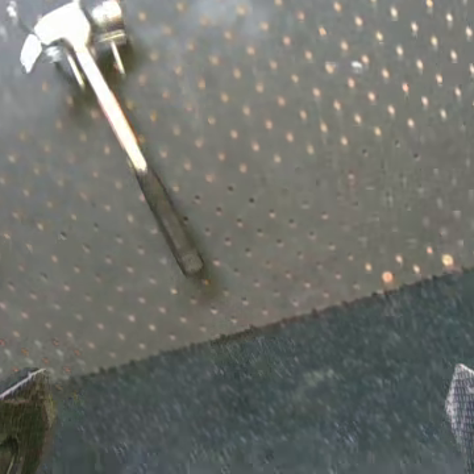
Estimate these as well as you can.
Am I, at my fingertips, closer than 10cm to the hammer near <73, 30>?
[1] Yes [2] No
[2]
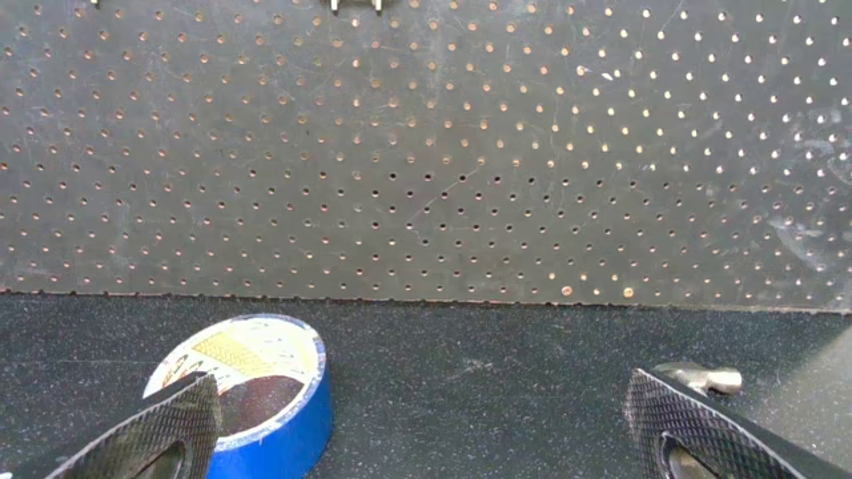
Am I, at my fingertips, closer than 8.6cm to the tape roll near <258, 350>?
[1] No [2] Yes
[1]
